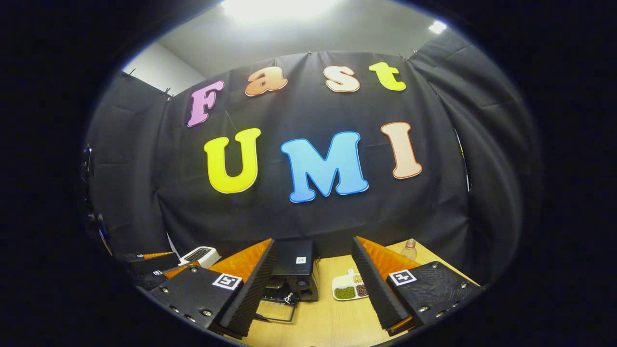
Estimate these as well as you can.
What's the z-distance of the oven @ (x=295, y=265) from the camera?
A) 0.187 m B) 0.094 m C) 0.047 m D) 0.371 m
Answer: D)
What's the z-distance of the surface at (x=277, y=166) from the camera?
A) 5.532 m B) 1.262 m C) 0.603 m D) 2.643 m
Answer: C)
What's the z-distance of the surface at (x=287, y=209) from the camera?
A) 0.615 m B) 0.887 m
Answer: A)
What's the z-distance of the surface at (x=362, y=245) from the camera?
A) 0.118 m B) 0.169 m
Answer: A)
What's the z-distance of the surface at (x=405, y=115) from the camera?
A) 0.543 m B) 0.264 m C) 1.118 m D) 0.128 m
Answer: A)
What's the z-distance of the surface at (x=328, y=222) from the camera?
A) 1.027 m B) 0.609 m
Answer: B)
